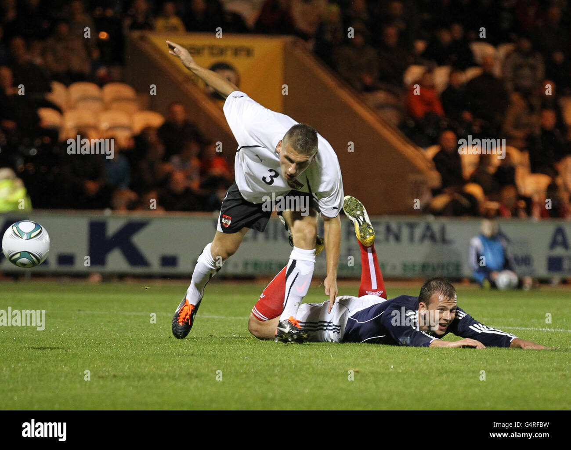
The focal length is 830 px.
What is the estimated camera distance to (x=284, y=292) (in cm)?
615

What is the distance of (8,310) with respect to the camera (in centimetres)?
851

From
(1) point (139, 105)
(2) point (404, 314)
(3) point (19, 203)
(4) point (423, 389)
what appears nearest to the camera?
(4) point (423, 389)

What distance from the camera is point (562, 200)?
15.5 m

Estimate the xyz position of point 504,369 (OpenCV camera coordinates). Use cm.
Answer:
(125, 83, 475)

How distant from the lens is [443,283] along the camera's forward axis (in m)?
5.37

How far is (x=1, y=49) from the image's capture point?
1503cm

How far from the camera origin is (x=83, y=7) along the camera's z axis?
52.1ft

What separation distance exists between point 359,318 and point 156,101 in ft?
33.8

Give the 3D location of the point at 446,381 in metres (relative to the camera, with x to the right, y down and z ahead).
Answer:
(0.84, 0.82, 4.35)

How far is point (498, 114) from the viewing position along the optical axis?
17.0 m

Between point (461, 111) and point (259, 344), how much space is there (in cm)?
1159

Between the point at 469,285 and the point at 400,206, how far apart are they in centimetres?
190

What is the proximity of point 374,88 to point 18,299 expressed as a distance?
9.19 metres

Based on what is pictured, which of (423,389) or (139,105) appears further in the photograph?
(139,105)

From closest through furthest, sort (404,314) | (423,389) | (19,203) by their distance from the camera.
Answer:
1. (423,389)
2. (404,314)
3. (19,203)

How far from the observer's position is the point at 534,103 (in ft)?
57.6

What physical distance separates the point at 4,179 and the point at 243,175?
7771 mm

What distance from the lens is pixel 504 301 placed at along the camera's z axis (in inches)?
437

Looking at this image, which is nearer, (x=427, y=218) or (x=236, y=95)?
(x=236, y=95)

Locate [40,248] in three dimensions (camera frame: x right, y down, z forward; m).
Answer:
(-1.84, 0.18, 6.25)

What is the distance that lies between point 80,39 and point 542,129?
9.39 m

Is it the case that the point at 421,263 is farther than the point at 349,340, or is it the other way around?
the point at 421,263
